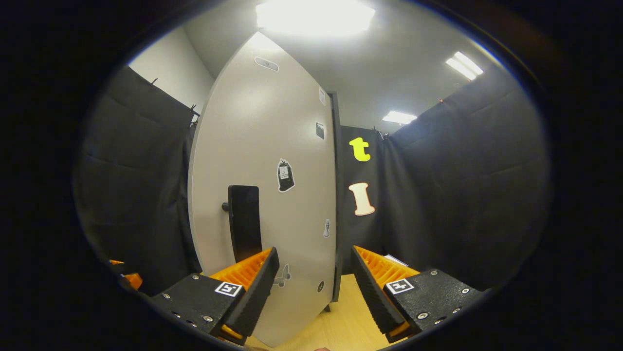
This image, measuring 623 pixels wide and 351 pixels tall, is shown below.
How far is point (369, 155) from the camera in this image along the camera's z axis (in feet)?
4.388

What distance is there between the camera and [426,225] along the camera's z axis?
801 millimetres

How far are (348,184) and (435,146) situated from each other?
74.2 centimetres

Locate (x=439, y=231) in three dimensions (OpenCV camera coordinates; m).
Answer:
(0.786, 0.370, 0.677)

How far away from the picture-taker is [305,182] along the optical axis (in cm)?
29.2

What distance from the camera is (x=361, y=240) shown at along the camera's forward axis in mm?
1036

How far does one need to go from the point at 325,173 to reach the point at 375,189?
0.962m

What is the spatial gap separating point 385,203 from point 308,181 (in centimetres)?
105.8

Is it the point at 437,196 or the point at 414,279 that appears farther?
the point at 437,196

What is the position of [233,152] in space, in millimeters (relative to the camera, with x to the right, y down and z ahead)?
(-86, -33, 154)

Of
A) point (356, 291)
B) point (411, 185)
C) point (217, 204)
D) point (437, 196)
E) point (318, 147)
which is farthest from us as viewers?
point (411, 185)

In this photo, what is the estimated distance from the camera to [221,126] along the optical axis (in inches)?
5.42

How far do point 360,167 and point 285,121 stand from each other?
112.2 centimetres

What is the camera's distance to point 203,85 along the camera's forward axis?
1600 millimetres

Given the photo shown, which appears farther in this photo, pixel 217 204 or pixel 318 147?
pixel 318 147

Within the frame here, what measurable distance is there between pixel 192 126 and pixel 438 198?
1960 millimetres

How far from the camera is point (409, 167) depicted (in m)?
1.046

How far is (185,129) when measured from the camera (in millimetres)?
937

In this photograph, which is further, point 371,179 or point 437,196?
point 371,179

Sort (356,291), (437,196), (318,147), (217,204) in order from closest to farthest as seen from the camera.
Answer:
(217,204) → (318,147) → (356,291) → (437,196)

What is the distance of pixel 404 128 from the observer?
1095 millimetres

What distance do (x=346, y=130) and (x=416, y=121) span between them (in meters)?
0.679

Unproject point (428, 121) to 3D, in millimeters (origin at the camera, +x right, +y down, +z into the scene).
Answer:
(821, -462, 812)
